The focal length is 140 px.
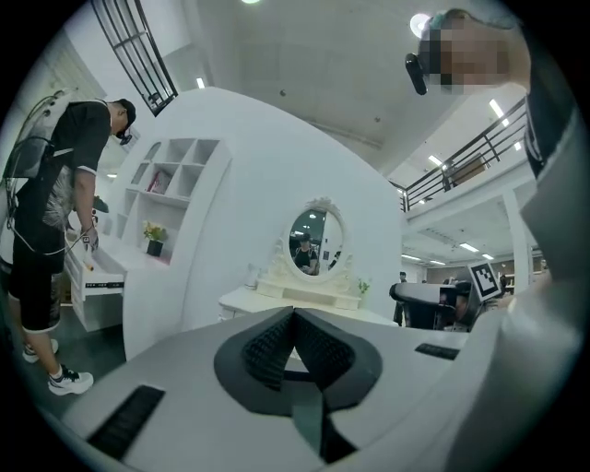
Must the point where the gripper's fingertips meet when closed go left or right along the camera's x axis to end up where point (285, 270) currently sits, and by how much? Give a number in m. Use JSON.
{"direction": "left", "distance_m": 0.082}

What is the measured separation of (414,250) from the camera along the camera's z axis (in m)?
4.627

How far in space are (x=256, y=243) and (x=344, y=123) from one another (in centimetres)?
532.8

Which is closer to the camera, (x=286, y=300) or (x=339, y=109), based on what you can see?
(x=286, y=300)

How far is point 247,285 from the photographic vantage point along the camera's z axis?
93.0 cm

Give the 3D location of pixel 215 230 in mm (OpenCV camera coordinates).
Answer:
(-683, -40, 1095)

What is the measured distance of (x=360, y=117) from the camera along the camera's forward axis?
11.667 ft

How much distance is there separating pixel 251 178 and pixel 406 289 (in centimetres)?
136.6

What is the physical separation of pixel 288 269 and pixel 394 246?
1082 millimetres

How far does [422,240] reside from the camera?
362.1 cm

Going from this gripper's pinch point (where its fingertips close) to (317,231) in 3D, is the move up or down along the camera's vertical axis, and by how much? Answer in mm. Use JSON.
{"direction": "up", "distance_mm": 85}

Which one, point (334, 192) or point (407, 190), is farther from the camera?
point (407, 190)

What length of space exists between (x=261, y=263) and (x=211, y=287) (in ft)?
1.518

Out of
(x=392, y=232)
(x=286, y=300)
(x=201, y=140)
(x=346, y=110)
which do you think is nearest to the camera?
(x=286, y=300)

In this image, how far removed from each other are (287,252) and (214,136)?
5.279 ft

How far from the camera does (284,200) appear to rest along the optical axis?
1214 mm

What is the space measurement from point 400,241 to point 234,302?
1.563 m

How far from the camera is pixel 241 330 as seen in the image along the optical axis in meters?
0.069

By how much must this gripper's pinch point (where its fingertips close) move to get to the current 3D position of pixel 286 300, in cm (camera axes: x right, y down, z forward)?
(-6.8, 38.5, 78.2)

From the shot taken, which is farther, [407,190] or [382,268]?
[407,190]

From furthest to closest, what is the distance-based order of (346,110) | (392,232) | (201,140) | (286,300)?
(346,110) > (392,232) > (201,140) > (286,300)

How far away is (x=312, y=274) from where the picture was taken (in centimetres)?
108.0

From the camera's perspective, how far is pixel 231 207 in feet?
3.785

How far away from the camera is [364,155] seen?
15.597ft

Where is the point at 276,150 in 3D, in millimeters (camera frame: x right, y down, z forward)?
(-201, -902, 1335)

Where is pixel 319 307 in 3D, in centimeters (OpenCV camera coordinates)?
(16.2, 47.9, 85.6)

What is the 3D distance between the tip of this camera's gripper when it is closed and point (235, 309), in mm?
621
